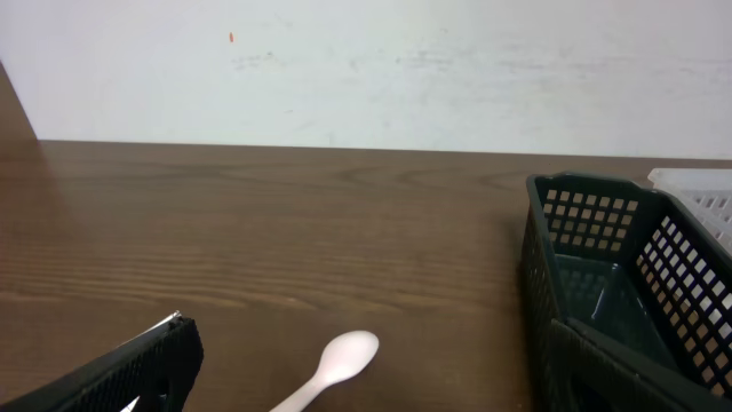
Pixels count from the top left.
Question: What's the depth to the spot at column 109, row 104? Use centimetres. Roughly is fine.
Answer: 57cm

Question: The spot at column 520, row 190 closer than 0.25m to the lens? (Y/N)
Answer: N

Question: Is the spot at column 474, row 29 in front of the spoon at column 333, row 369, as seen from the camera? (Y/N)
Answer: N

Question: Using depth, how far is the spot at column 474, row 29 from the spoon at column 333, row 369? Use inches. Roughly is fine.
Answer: 19in

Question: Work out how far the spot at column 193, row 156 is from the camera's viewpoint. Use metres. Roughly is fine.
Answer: 0.57m

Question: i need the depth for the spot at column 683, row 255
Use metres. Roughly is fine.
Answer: 0.28m

